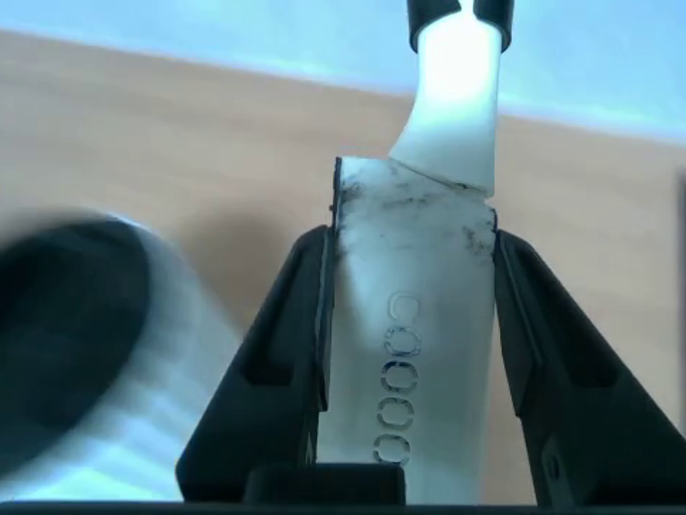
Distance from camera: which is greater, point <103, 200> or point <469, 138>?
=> Point <103, 200>.
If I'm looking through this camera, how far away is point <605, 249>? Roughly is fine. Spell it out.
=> Forty-five centimetres.
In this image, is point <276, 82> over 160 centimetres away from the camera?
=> No.
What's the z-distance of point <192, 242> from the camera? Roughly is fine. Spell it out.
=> Fifty-three centimetres.
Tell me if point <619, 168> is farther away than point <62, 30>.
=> No.
